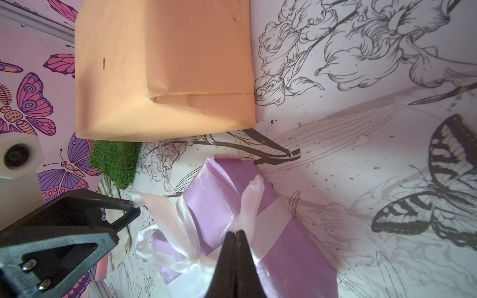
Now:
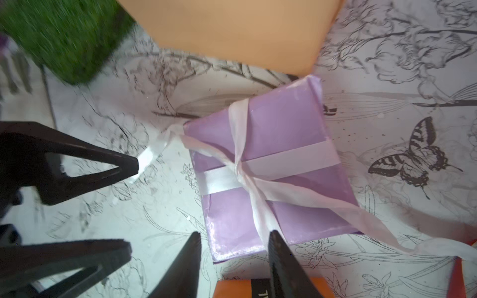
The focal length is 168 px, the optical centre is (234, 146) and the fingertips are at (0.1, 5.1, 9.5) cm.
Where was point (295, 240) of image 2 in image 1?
out of view
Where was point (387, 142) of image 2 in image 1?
[389, 177]
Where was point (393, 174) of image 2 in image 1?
[419, 230]
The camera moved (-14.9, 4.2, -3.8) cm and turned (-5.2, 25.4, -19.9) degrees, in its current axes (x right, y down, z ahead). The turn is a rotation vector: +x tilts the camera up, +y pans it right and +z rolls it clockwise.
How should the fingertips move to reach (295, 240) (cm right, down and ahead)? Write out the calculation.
Match in image 1: out of view, so can't triangulate
Depth ≈ 14.5 cm
Right of the camera ≈ 5.3 cm
Down from the camera ≈ 7.6 cm
From the fingertips = (right, down, depth) - fingertips = (5.3, 7.6, 14.5) - (0.1, 5.1, 9.5) = (5.2, 2.5, 5.0) cm
Is that point where the fingertips would close? no
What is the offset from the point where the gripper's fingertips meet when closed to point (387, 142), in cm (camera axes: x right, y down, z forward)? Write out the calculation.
Match in image 1: (389, 177)
Lens distortion: small
With the camera's turn undone = (389, 177) rotated by (5.2, -25.4, 19.9) degrees = (274, 184)
Shift in x = 274 - 387 = -113 px
Pixels from centre = 274 - 234 = 40 px
Depth = (focal length × move right - pixels from centre × move ahead) / shift = (168 × (-14.9) - 40 × (-3.8)) / (-113) = (-2503.2 - (-152)) / (-113) = -2351.2 / (-113) = 20.8 cm
Right of the camera ≈ 19.1 cm
Down from the camera ≈ -0.4 cm
From the fingertips = (right, down, depth) - fingertips = (19.1, -0.4, 20.8) - (0.1, 5.1, 9.5) = (19.0, -5.5, 11.3) cm
Is that point where the fingertips would close? no
